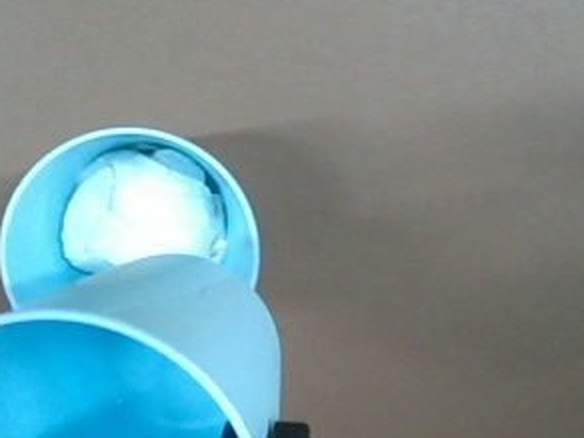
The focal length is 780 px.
Between the point at column 205, row 273 and the point at column 487, row 229, the one closer to the camera is the point at column 205, row 273.
The point at column 373, row 341 lies at roughly 33.0 centimeters from the camera.
Seen from the camera, the point at column 415, row 163 lies at a depth of 31.9 centimeters.
Looking through the camera, the point at column 479, row 237 is about 32.6 centimeters away.
The straight-line distance between the point at column 415, row 163 and the point at column 205, row 273 is 13.0 centimeters.
Between the point at column 231, row 385 and the point at column 409, row 91, the object deeper in the scene is the point at column 409, row 91.
From the point at column 479, row 237 to the point at column 409, row 91 it is 6.9 centimeters.
The estimated distance from the point at column 487, row 229 to the point at column 373, row 341 is 6.8 centimeters.
